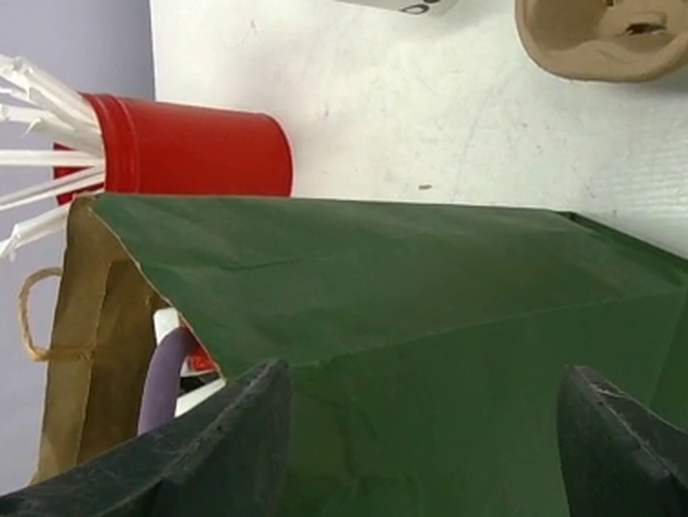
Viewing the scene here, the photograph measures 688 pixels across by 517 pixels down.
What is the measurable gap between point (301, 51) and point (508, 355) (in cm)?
43.1

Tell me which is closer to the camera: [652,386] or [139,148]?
[652,386]

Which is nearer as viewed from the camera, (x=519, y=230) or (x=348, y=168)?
(x=519, y=230)

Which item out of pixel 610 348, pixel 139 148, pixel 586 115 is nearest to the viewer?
pixel 610 348

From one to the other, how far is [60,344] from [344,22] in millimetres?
370

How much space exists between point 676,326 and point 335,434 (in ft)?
0.62

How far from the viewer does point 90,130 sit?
51.6 centimetres

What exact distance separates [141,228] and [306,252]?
0.05m

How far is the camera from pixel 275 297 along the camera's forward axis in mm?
194

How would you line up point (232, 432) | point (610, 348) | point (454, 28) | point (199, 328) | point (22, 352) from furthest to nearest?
point (22, 352) → point (454, 28) → point (610, 348) → point (199, 328) → point (232, 432)

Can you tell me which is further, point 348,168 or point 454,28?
point 348,168

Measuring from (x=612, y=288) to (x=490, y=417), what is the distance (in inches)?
3.58

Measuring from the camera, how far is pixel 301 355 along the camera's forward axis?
0.17m

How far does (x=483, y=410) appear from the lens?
21.4cm

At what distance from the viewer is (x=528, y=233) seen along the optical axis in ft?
1.00

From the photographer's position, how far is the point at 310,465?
0.567 feet

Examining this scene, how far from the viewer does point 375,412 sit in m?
0.19

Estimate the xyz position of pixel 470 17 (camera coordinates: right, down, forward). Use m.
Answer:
(0.081, -0.153, 0.453)

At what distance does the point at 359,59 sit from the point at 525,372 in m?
0.36

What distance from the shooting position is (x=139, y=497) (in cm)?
7.9

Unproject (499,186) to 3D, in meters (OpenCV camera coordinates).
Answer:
(0.097, -0.044, 0.438)

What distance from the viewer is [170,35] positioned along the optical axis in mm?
767

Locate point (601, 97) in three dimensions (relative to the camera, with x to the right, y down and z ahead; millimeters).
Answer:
(141, -88, 381)
